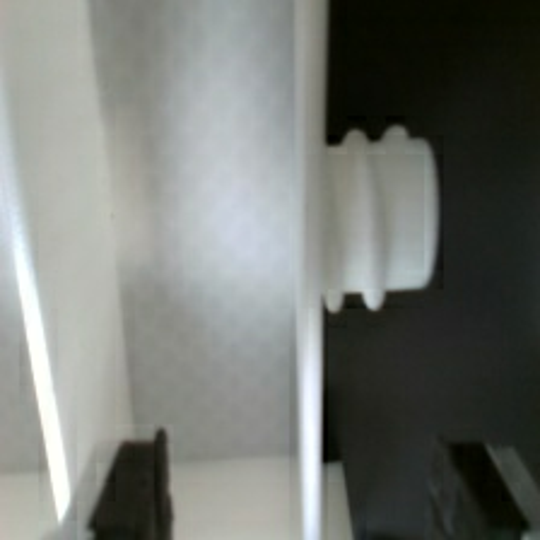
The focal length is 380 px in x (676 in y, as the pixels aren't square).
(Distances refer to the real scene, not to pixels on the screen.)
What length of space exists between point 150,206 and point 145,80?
2.1 cm

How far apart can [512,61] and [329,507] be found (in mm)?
96

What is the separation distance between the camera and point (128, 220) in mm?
120

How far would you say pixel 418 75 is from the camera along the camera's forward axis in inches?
4.44

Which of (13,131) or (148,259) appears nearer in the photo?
(13,131)

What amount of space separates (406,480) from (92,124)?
0.13m

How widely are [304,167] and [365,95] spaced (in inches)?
1.88

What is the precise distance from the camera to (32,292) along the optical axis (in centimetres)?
8.3

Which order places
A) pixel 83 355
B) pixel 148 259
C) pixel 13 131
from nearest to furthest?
1. pixel 13 131
2. pixel 83 355
3. pixel 148 259

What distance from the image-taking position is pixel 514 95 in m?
0.11

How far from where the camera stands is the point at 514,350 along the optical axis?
0.13 meters

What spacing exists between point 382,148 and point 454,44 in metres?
0.04

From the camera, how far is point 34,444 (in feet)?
0.45

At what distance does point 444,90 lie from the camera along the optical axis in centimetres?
11.4

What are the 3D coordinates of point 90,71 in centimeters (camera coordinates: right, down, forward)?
(-5.2, -3.1, 10.9)

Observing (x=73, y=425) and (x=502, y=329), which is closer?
(x=73, y=425)

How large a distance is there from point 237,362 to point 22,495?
0.267 ft

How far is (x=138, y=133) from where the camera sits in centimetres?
11.5

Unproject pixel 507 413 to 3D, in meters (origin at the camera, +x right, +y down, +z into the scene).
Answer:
(0.083, 0.030, 0.136)

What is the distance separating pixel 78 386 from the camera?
0.10 m

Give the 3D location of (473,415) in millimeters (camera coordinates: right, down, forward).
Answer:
(71, 30, 137)

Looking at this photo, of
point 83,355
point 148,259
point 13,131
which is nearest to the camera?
point 13,131

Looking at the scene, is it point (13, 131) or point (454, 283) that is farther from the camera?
point (454, 283)
